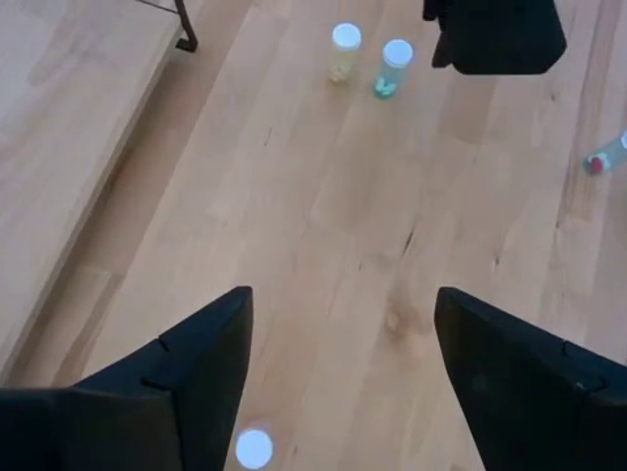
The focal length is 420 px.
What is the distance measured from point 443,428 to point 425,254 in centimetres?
15.7

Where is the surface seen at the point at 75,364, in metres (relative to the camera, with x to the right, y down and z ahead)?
(-0.209, 0.113, 0.362)

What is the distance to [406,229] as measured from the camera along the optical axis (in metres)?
0.42

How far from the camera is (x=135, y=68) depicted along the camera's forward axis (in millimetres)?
388

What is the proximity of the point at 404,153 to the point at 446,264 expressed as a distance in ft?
0.39

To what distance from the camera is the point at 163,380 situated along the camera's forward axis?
0.06 m

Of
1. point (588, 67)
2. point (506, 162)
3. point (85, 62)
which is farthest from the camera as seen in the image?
point (588, 67)

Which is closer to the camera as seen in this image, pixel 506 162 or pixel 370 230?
pixel 370 230

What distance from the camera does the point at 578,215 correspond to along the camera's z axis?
43.4cm

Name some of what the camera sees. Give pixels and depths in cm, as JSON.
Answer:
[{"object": "white-capped bottle", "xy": [255, 449], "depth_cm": 30.1}]

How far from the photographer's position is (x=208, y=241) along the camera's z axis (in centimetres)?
39.9

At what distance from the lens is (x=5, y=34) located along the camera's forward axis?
38.7cm

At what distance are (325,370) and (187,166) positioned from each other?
23.6 cm

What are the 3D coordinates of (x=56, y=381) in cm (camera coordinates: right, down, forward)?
(-22.2, 12.6, 35.7)

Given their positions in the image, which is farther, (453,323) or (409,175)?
(409,175)

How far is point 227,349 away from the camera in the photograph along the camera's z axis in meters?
0.08

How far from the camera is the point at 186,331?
0.08m

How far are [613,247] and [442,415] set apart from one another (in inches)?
9.59
